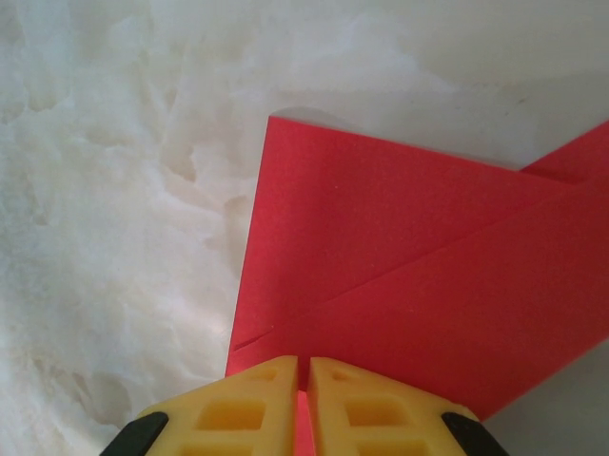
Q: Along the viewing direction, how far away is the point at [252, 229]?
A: The camera is 0.092 metres from the point at [252, 229].
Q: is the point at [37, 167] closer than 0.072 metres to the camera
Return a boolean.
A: False
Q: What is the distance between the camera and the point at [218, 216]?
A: The depth is 0.098 metres.
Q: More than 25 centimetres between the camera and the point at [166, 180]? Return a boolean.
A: False
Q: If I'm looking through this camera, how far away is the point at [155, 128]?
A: 0.104 metres, roughly.
